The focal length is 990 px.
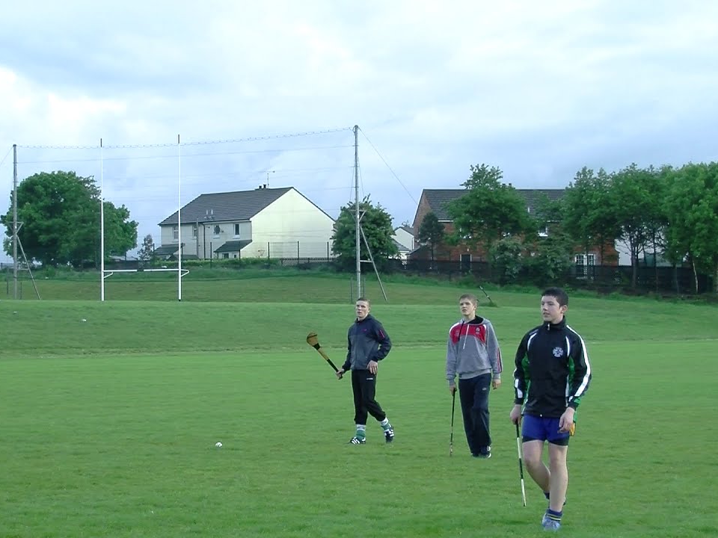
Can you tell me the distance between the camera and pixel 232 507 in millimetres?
9994

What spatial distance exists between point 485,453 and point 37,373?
62.5 ft

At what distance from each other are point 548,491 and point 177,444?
698 cm

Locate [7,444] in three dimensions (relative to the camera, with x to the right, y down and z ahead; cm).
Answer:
(-508, 255, 1455)

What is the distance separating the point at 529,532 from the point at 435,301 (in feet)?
191

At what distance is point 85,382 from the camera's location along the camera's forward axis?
25.8 meters

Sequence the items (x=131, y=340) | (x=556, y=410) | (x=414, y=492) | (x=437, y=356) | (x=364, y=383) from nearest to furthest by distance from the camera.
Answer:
(x=556, y=410), (x=414, y=492), (x=364, y=383), (x=437, y=356), (x=131, y=340)

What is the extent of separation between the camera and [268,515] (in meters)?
9.63

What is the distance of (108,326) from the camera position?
151 ft

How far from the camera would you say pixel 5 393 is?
2272cm

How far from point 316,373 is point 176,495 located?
17.8m

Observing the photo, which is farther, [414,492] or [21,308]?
[21,308]

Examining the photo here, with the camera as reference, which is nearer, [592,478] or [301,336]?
[592,478]

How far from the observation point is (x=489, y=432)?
48.1ft

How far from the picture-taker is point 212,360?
35382mm

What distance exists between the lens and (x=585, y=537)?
8.62 meters

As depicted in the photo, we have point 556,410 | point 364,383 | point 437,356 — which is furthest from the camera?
point 437,356

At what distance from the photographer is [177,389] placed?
77.7ft

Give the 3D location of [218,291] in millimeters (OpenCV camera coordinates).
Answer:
(-9857, 1547, 69864)

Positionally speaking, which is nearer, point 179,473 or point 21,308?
point 179,473

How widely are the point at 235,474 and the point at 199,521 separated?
2.56 m

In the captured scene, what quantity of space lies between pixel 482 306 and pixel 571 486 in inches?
2025

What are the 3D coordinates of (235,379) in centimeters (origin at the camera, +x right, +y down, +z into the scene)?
(-330, 296, 2676)
